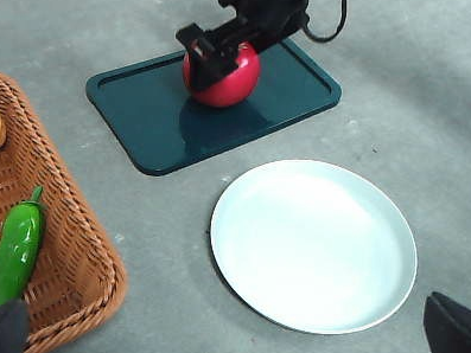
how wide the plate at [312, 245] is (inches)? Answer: 7.3
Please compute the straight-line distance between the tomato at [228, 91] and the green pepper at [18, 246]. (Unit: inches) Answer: 10.4
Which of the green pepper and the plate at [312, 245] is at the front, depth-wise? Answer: green pepper
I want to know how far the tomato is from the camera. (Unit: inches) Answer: 22.5
